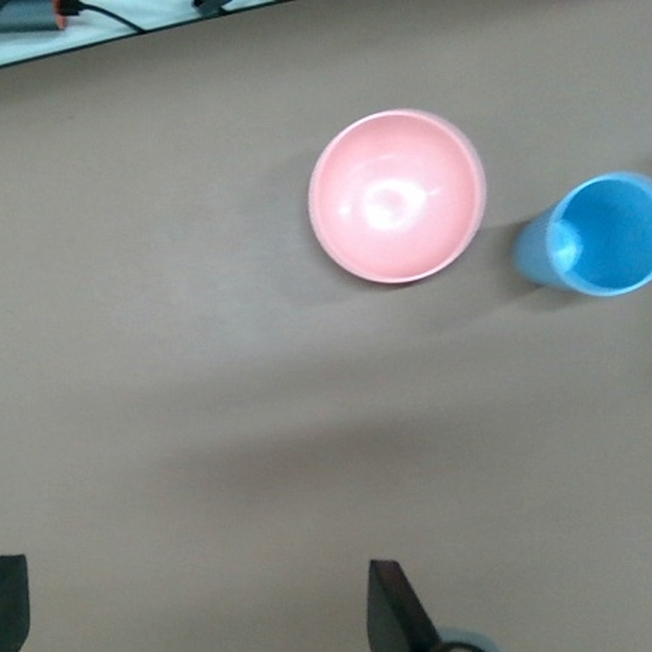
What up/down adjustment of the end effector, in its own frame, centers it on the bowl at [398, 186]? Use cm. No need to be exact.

17 centimeters up.

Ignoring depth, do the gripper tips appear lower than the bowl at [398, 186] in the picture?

Yes.

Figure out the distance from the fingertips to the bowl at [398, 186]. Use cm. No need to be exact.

42 centimeters.

